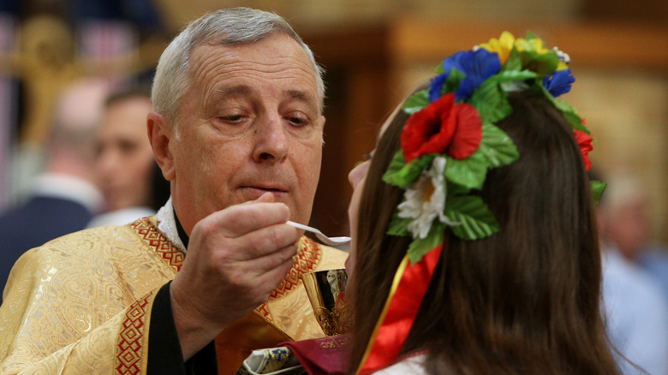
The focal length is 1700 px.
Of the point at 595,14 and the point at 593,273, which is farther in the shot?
the point at 595,14

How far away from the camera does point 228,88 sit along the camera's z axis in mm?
4777

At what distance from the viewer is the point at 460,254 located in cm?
337

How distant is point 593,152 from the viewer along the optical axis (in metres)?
14.9

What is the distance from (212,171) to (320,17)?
11.1m

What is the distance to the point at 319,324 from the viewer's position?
4984 mm

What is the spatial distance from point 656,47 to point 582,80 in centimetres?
79

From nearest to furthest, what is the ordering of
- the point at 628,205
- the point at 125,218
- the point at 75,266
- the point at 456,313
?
the point at 456,313 < the point at 75,266 < the point at 125,218 < the point at 628,205

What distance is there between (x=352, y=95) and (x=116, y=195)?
18.6 ft

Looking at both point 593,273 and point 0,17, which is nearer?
point 593,273

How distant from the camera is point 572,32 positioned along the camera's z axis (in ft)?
47.4

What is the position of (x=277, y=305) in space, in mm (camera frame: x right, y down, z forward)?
(-167, 350, 5059)

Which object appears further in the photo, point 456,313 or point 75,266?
point 75,266

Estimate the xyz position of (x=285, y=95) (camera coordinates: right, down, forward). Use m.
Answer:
(-0.14, -0.26, 4.88)

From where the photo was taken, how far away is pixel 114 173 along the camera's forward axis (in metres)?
9.27

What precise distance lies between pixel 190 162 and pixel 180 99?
0.21 m

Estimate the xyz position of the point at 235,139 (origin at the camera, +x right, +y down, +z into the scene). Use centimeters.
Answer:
(-27, -13, 472)

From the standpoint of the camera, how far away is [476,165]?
3.30m

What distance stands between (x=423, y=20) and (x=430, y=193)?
10.6 m

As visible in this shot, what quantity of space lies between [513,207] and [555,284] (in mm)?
177

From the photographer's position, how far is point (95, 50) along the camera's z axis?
13531 mm

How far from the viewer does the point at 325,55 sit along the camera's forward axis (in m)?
14.9

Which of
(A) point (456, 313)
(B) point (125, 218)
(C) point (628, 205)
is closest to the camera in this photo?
(A) point (456, 313)
